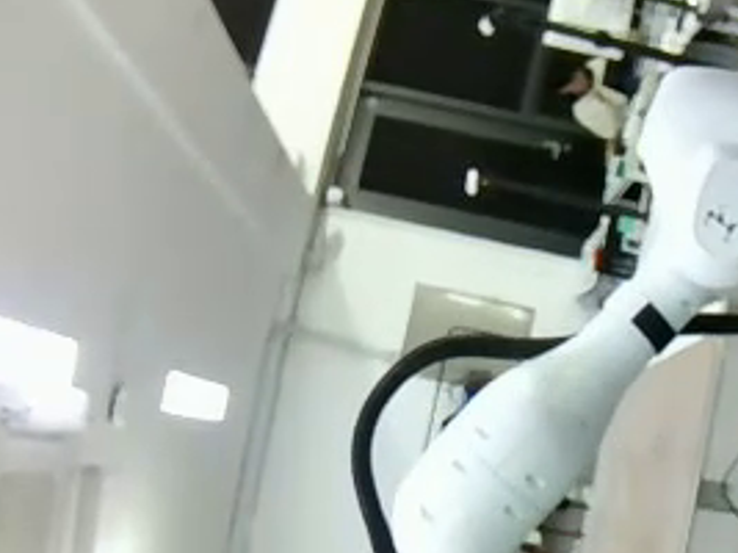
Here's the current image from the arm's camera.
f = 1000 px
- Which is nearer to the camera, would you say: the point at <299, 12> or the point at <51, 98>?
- The point at <51, 98>.
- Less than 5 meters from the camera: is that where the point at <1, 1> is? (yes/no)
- Yes.
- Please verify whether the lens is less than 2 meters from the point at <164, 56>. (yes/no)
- No.
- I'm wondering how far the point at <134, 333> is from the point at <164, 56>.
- 1.04 meters.
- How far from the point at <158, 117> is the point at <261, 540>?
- 3.02 meters.
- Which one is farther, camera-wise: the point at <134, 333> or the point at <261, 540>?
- The point at <261, 540>.
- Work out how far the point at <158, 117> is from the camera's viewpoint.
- 3.65 meters.
